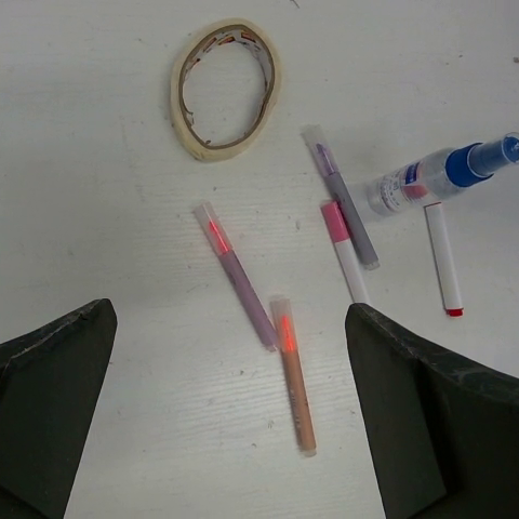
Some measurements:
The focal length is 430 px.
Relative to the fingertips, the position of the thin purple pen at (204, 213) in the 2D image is higher.
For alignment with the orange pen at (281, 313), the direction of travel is right.
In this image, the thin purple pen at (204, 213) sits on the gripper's left.
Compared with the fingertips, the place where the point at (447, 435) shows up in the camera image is lower.
